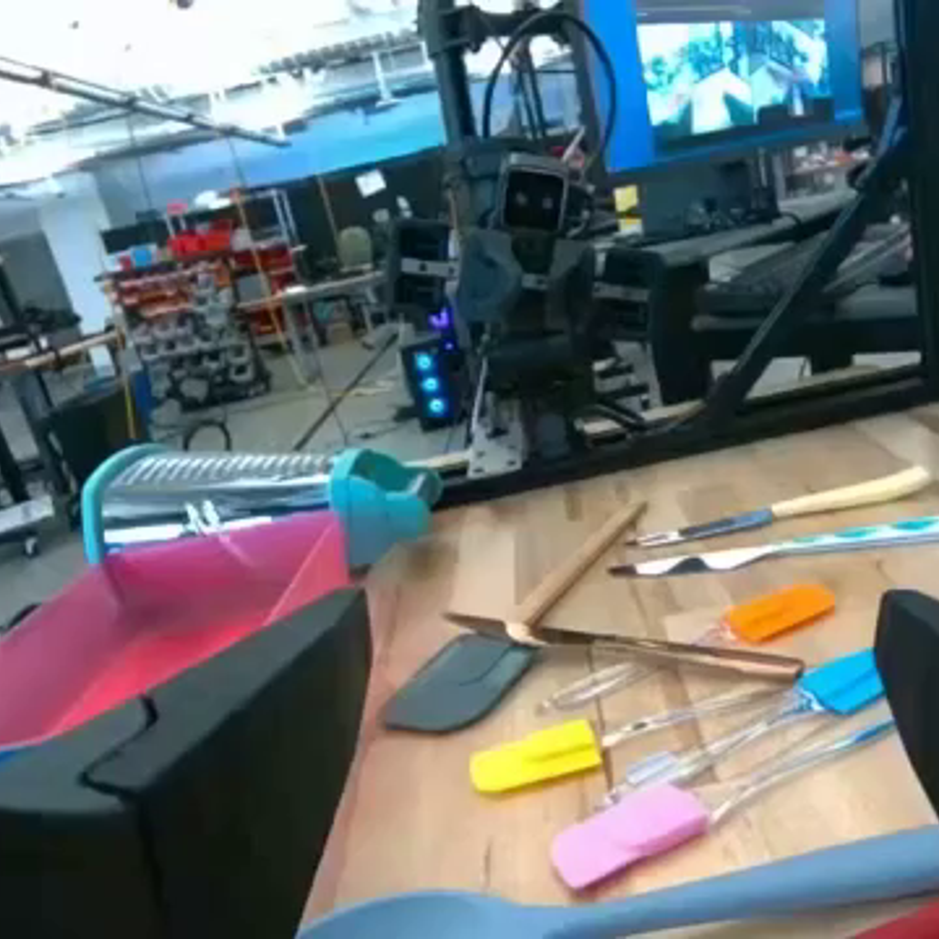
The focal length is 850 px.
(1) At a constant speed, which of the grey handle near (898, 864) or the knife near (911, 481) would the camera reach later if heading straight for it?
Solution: The knife
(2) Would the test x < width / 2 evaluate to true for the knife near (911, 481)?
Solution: No
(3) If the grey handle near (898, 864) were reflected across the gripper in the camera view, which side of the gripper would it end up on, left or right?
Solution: Left
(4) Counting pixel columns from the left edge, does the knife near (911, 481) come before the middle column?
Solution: No
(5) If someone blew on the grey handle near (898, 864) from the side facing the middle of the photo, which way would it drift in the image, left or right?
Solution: Right
